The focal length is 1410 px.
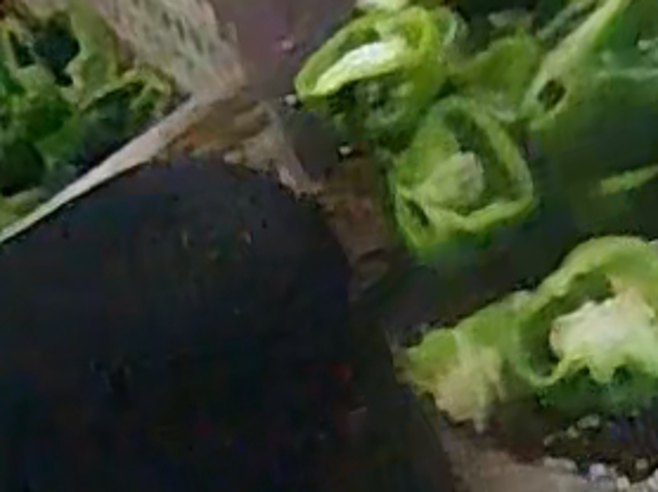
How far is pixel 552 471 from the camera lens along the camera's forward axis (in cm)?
46.4

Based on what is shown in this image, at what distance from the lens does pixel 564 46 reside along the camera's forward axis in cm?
52.4

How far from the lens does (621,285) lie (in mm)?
461

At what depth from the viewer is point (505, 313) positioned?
0.478 metres

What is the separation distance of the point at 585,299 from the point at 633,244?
2.4cm

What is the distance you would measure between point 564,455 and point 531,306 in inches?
2.03

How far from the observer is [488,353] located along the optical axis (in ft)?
1.560

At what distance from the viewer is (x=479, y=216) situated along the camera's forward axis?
48.7cm

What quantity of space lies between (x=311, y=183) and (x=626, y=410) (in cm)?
15.1

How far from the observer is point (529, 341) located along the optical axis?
0.471m

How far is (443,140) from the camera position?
498 millimetres

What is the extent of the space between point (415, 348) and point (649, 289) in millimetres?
84

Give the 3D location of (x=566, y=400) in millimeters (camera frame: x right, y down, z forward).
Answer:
(80, 52, 464)

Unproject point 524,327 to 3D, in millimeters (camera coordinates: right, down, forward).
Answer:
(66, 28, 473)

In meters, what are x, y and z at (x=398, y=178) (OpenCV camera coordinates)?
(0.025, -0.024, 0.498)

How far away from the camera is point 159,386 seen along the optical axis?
0.559m

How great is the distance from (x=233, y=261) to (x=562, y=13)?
157 mm

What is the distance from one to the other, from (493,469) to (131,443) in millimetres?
165
